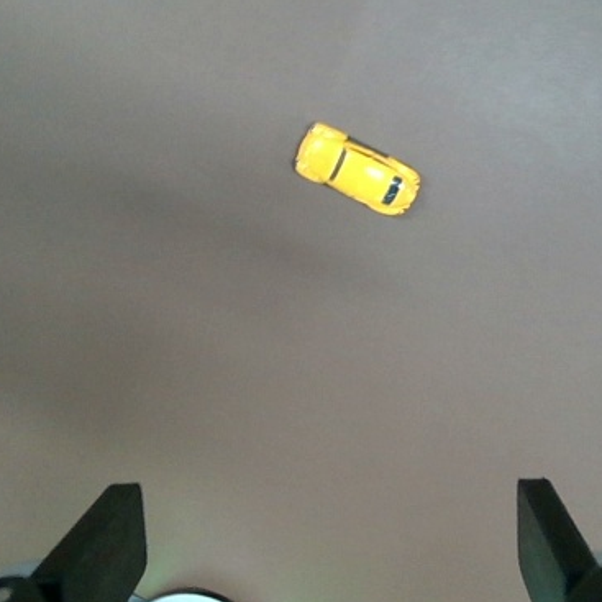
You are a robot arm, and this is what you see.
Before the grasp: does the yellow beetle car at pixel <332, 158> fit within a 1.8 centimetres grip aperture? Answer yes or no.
No.
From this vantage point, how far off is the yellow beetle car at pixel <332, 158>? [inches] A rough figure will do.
20
